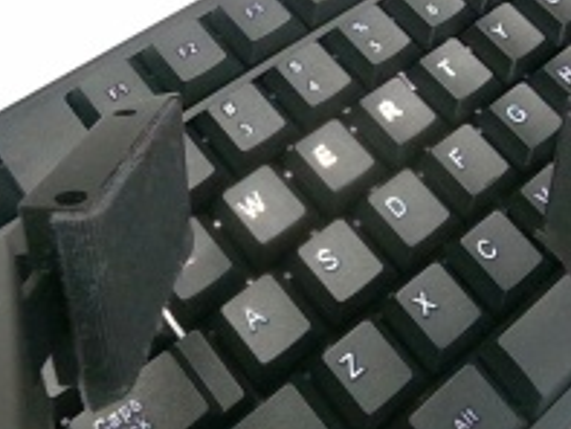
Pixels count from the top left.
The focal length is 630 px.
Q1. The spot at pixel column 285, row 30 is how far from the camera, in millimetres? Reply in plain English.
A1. In this image, the depth of the spot at pixel column 285, row 30 is roughly 150 millimetres.

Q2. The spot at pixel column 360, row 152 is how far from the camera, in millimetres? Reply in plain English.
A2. In this image, the depth of the spot at pixel column 360, row 152 is roughly 137 millimetres.

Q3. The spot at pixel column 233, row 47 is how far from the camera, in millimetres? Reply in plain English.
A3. In this image, the depth of the spot at pixel column 233, row 47 is roughly 150 millimetres.

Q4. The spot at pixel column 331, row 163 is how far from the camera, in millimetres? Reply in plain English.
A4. In this image, the depth of the spot at pixel column 331, row 163 is roughly 135 millimetres.

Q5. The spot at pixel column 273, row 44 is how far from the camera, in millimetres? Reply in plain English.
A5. In this image, the depth of the spot at pixel column 273, row 44 is roughly 150 millimetres.

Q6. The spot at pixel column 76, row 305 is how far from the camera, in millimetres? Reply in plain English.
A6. In this image, the depth of the spot at pixel column 76, row 305 is roughly 77 millimetres.

